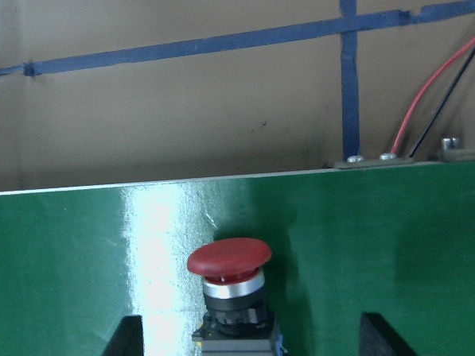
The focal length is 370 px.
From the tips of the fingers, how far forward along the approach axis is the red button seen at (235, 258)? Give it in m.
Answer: That'd be 0.01 meters.
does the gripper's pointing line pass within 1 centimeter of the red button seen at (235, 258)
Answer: no
